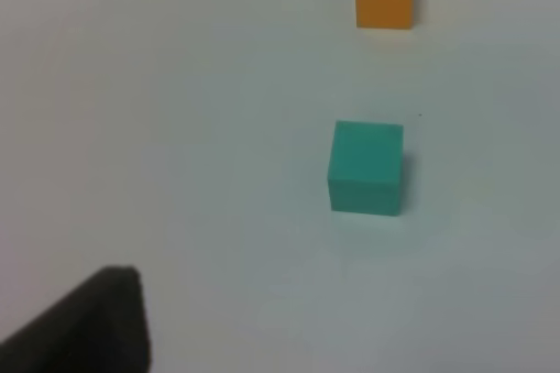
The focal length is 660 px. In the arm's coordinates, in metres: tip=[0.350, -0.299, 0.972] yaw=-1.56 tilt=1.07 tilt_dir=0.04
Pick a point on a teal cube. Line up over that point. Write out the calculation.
Teal cube: pixel (366, 166)
Going straight down, the gripper lands: below the image
Gap right in the image ≈ -0.004 m
Gap up in the image ≈ 0.165 m
Image right, in the arm's axes = (cos(yaw), sin(yaw)) = (cos(-1.56), sin(-1.56)) = (0.011, -1.000)
Image up, in the arm's axes = (-sin(yaw), cos(yaw)) = (1.000, 0.011)
Move = gap right · image right + gap up · image up = -0.004 · (0.011, -1.000) + 0.165 · (1.000, 0.011) = (0.165, 0.006) m
Target = tip + move = (0.350, -0.299) + (0.165, 0.006) = (0.515, -0.293) m
Distance to move = √(0.165² + 0.006²) = 0.165 m
Already lined up (within 0.02 m)? 0.165 ≥ 0.02, so no
